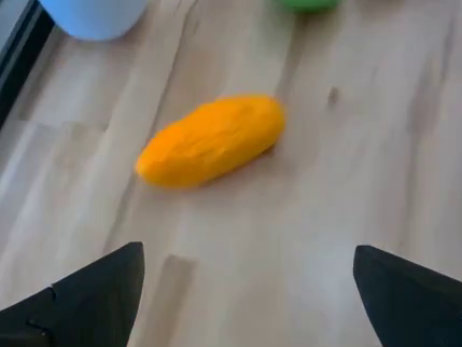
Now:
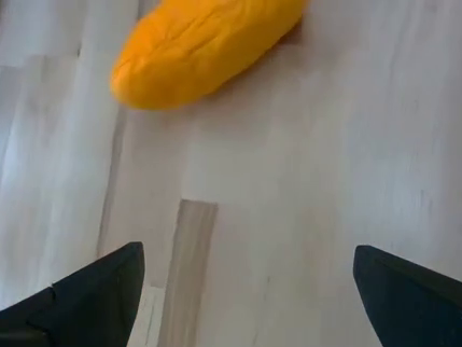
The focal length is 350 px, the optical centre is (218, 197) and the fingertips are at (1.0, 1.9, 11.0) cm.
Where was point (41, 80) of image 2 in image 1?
[70, 143]
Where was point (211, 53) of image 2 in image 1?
[212, 158]
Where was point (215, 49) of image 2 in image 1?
[216, 156]
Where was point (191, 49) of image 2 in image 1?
[200, 153]
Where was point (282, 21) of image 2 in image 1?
[262, 145]
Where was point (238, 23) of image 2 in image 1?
[233, 143]
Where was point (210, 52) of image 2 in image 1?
[212, 157]
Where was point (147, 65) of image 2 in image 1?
[167, 158]
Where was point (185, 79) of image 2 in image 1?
[191, 171]
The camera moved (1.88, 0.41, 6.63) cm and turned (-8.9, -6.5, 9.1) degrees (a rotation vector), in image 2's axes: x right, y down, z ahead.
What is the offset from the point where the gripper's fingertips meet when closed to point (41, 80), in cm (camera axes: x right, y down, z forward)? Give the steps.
Same point in image 1: (70, 143)
Lens distortion: small
Corrected for the turn = (70, 143) rotated by (8.9, 6.5, -9.1) degrees = (100, 110)
Parallax in x = 100 − 41 = 59 px
Pixels from centre = 100 − 218 = -118 px
Depth = (focal length × move right − pixels from centre × move ahead) / parallax = (350 × 1.88 − (-118) × 6.63) / 59 = (658 − (-782.34)) / 59 = 1440.34 / 59 = 24.4 cm
Right of the camera ≈ -12.5 cm
Down from the camera ≈ -8.3 cm
Offset = (right, down, depth) − fingertips = (-12.5, -8.3, 24.4) − (1.0, 1.9, 11.0) = (-13.5, -10.2, 13.4) cm
Between the fingers? no
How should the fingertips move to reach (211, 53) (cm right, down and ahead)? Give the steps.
Same point in image 1: (212, 158)
Lens distortion: small
Corrected for the turn = (212, 158) rotated by (8.9, 6.5, -9.1) degrees = (241, 100)
Parallax in y = 100 − 53 = 47 px
Pixels from centre = 100 − 197 = -97 px
Depth = (focal length × move down − pixels from centre × move ahead) / parallax = (350 × 0.41 − (-97) × 6.63) / 47 = (143.5 − (-643.11)) / 47 = 786.61 / 47 = 16.7 cm
Right of the camera = (x − centre x) × depth / focal length = (211 − 218) × 16.7 / 350 = -0.3 cm
Down from the camera = (y − centre y) × depth / focal length = (53 − 197) × 16.7 / 350 = -6.9 cm
Offset = (right, down, depth) − fingertips = (-0.3, -6.9, 16.7) − (1.0, 1.9, 11.0) = (-1.3, -8.8, 5.7) cm
Between the fingers? no
